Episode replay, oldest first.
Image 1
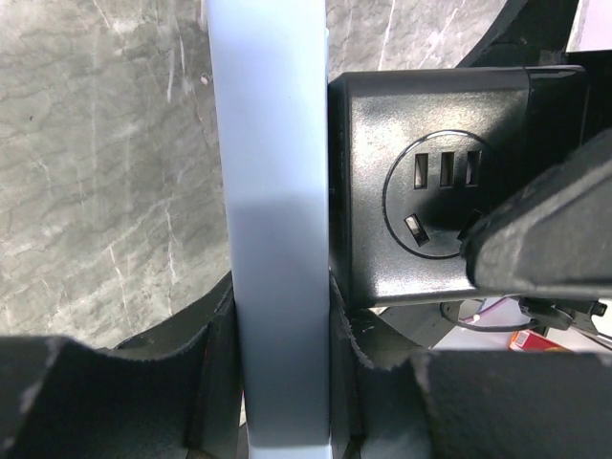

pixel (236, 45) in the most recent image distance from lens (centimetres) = 8.2
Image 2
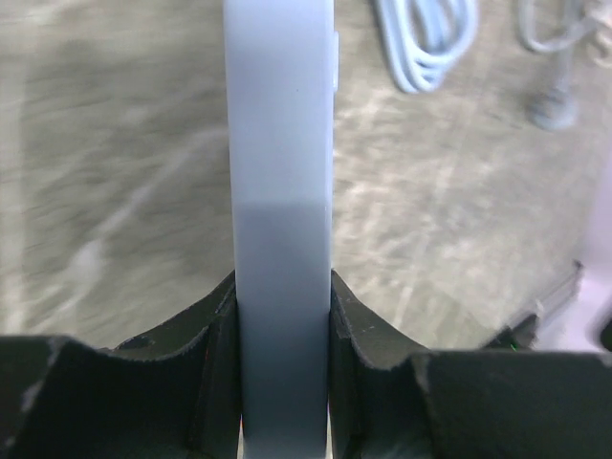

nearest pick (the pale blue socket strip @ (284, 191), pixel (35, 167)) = pale blue socket strip @ (284, 191)
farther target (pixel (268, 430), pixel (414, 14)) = pixel (414, 14)
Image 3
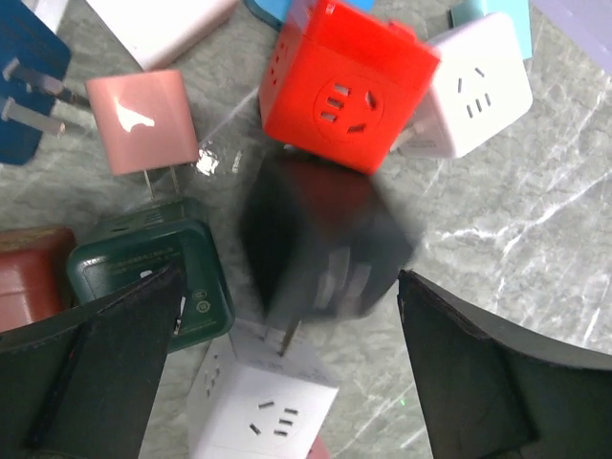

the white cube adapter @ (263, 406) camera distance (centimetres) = 18.1
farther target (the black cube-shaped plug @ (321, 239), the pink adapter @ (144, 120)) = pink adapter
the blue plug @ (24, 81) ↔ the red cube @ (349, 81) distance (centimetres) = 12.8
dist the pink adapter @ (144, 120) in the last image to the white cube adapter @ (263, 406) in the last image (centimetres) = 14.5
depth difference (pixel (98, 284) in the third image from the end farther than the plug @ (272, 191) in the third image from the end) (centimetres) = 10.1
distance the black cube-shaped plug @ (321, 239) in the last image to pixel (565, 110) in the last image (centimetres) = 26.4
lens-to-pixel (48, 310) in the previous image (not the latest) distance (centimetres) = 16.2
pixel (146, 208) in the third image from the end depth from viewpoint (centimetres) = 19.8
